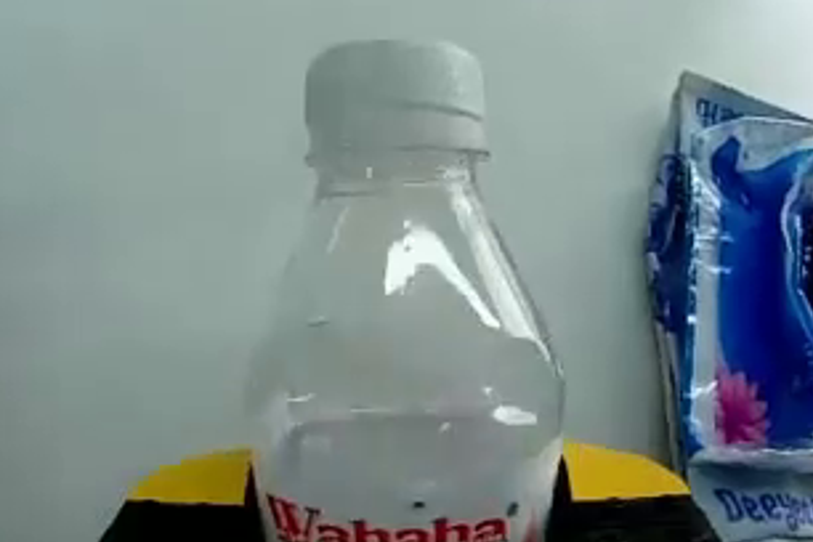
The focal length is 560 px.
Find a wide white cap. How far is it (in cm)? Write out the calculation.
Location: (383, 96)
Endpoints: (306, 98), (481, 96)
Apparent size = √((481 - 306)² + (98 - 96)²) = 175 px
Actual size ≈ 2.8 cm
Depth = focal length × actual size / apparent size = 560 × 2.8 / 175 = 9.0 cm
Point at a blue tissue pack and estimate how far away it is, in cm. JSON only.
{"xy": [769, 402], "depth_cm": 15.9}
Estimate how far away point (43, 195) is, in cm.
18.2
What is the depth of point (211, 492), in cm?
8.5
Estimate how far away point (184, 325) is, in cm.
17.0
